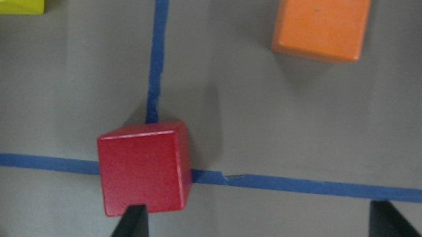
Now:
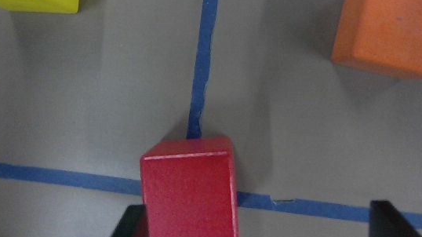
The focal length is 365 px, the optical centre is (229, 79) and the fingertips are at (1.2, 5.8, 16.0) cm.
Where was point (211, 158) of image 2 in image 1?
[159, 136]
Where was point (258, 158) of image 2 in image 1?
[210, 138]
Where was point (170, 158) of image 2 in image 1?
[124, 138]
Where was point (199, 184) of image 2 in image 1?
[149, 159]
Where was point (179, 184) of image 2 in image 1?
[131, 160]
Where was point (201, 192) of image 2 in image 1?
[151, 166]
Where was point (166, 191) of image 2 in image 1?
[121, 167]
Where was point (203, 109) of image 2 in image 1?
[159, 96]
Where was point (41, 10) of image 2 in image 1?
[10, 13]
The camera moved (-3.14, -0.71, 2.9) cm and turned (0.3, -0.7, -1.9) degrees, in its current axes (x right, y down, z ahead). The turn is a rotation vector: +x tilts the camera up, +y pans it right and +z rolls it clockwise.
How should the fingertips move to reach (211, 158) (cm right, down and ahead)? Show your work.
In image 1: (159, 136)
Lens distortion: small
Corrected for the turn = (159, 136) rotated by (-0.3, 0.7, 1.9) degrees = (162, 136)
Disparity in x = 162 - 211 = -49 px
Pixels from centre = 162 - 229 = -67 px
Depth = (focal length * move right - pixels from centre * move ahead) / disparity = (365 * (-3.14) - (-67) * 2.9) / (-49) = (-1146.1 - (-194.3)) / (-49) = -951.8 / (-49) = 19.4 cm
Right of the camera = (x - centre x) * depth / focal length = (211 - 229) * 19.4 / 365 = -1.0 cm
Down from the camera = (y - centre y) * depth / focal length = (158 - 79) * 19.4 / 365 = 4.2 cm
From the fingertips = (right, down, depth) - fingertips = (-1.0, 4.2, 19.4) - (1.2, 5.8, 16.0) = (-2.2, -1.6, 3.4) cm
Is that point where the fingertips would close? no
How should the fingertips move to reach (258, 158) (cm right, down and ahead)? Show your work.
In image 1: (210, 138)
Lens distortion: small
Corrected for the turn = (210, 138) rotated by (-0.3, 0.7, 1.9) degrees = (212, 139)
Disparity in x = 212 - 258 = -46 px
Pixels from centre = 212 - 229 = -17 px
Depth = (focal length * move right - pixels from centre * move ahead) / disparity = (365 * (-3.14) - (-17) * 2.9) / (-46) = (-1146.1 - (-49.3)) / (-46) = -1096.8 / (-46) = 23.8 cm
Right of the camera = (x - centre x) * depth / focal length = (258 - 229) * 23.8 / 365 = 1.9 cm
Down from the camera = (y - centre y) * depth / focal length = (158 - 79) * 23.8 / 365 = 5.2 cm
From the fingertips = (right, down, depth) - fingertips = (1.9, 5.2, 23.8) - (1.2, 5.8, 16.0) = (0.7, -0.6, 7.8) cm
Is that point where the fingertips would close? no
